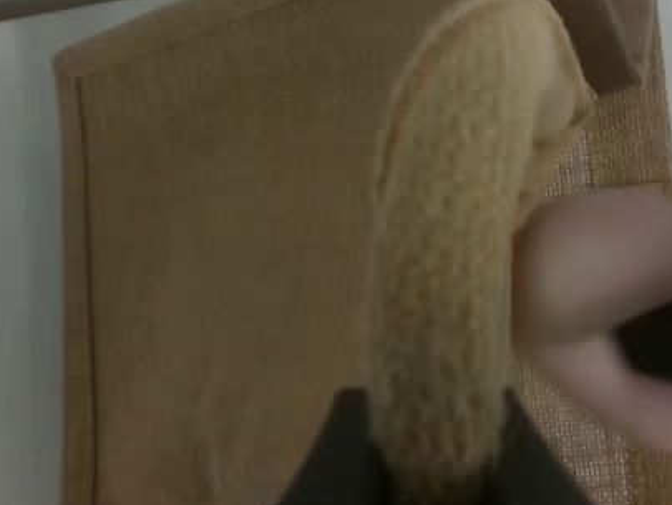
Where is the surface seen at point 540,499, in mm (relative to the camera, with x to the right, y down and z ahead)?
(19, 23, 93)

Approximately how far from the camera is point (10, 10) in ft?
1.54

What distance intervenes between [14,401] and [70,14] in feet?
0.59

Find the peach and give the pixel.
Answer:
(636, 309)

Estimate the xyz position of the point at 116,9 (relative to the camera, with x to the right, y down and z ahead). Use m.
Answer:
(-0.105, -0.117, 0.490)

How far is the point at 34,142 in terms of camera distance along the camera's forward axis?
47.2 cm

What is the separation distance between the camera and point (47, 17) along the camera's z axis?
483 mm

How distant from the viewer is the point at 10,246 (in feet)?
1.51

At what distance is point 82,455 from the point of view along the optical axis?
1.394 feet

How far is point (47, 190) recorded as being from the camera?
18.45 inches

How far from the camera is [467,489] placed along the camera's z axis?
3.80 inches

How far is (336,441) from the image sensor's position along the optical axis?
0.10m
